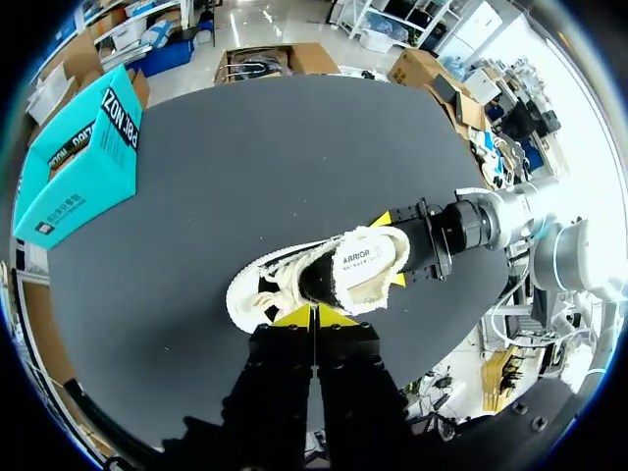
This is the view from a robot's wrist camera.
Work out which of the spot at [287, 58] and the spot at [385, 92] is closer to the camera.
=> the spot at [385, 92]
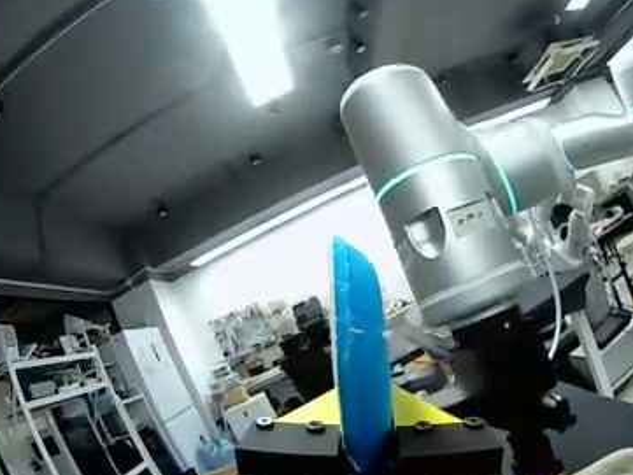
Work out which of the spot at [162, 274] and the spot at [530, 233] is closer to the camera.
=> the spot at [530, 233]
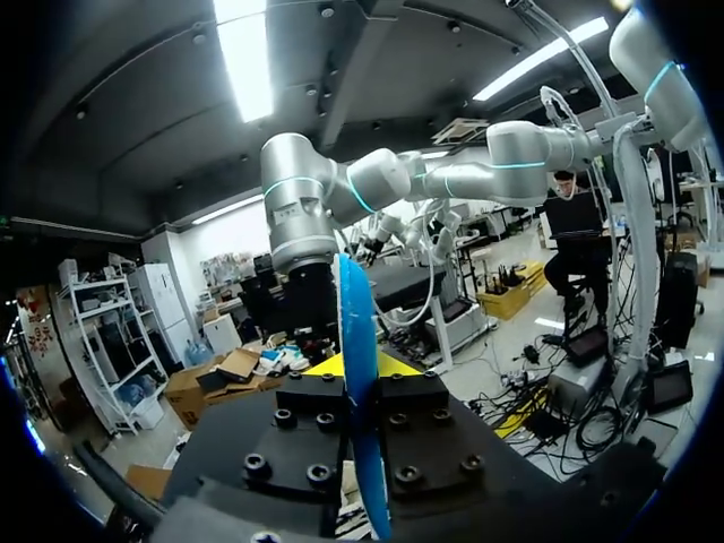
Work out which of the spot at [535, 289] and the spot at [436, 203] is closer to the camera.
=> the spot at [436, 203]
